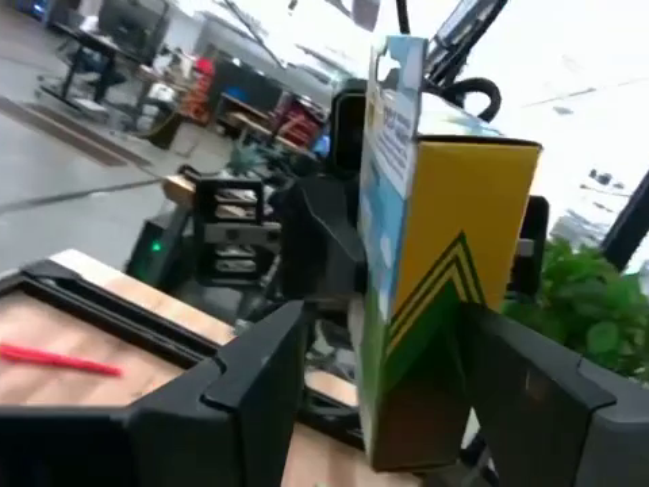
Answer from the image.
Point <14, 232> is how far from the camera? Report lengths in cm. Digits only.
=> 256.1
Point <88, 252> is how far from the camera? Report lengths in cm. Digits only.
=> 274.9
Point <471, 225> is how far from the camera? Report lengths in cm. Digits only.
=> 9.2
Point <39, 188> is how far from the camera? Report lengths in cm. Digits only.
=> 324.5
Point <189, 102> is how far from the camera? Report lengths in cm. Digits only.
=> 535.2
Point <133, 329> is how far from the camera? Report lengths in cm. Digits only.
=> 67.8
